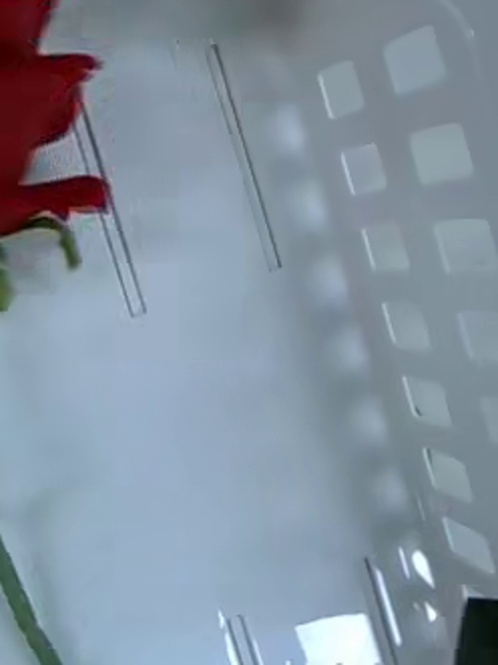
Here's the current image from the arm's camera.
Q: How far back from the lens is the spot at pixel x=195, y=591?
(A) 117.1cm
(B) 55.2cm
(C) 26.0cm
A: (C)
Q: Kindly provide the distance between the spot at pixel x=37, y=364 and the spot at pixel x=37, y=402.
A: 1.1cm
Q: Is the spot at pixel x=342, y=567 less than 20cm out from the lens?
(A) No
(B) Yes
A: (A)
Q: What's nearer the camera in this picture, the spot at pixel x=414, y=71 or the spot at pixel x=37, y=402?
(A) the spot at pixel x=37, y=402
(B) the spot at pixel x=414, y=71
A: (B)
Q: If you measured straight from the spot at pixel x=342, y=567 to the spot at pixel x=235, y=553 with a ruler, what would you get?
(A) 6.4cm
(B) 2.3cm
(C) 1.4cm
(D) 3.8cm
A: (D)
